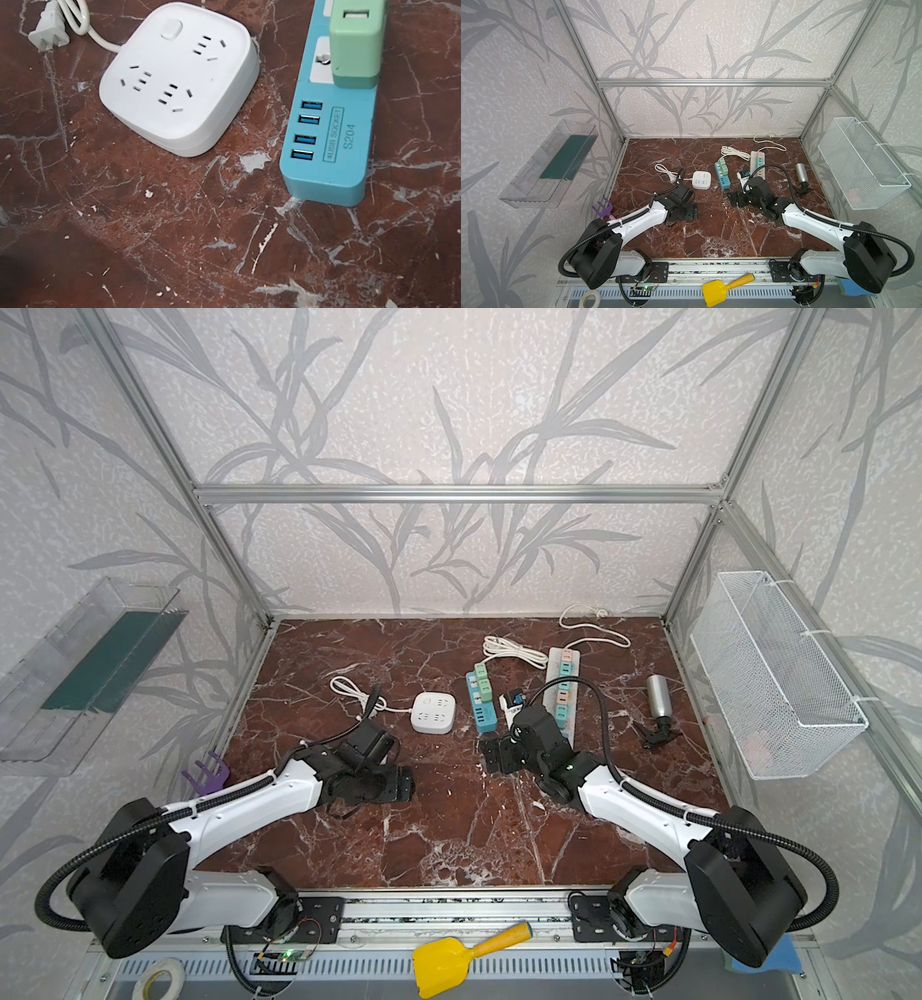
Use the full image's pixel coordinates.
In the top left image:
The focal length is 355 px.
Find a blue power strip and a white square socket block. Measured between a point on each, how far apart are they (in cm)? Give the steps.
Blue power strip: at (329, 144), depth ~ 20.4 cm
White square socket block: at (179, 78), depth ~ 24.7 cm
Offset in the image plane ~ 10.7 cm
Depth offset = 24.7 - 20.4 = 4.3 cm
Distance = sqrt(offset in the image plane**2 + depth offset**2) = sqrt(10.7**2 + 4.3**2) = 11.5 cm
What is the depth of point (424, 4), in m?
0.265
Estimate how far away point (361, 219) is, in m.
0.216
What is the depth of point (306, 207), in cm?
22.5
